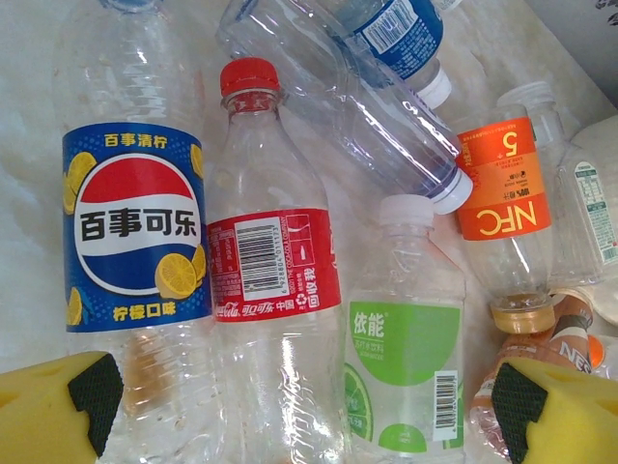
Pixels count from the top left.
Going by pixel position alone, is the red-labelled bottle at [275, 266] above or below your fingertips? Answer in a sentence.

The red-labelled bottle at [275, 266] appears above the fingertips in the picture.

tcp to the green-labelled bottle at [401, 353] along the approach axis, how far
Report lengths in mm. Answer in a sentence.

Only counting the approach direction, the green-labelled bottle at [401, 353] is forward of the fingertip plane by 79 mm.

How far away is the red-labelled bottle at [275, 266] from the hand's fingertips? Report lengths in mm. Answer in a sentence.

Right now, the red-labelled bottle at [275, 266] is 72 mm from the gripper tips.

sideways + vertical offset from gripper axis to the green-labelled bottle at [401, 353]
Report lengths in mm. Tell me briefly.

Go 49 mm to the right and 68 mm down.

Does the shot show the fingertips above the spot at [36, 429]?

Yes.

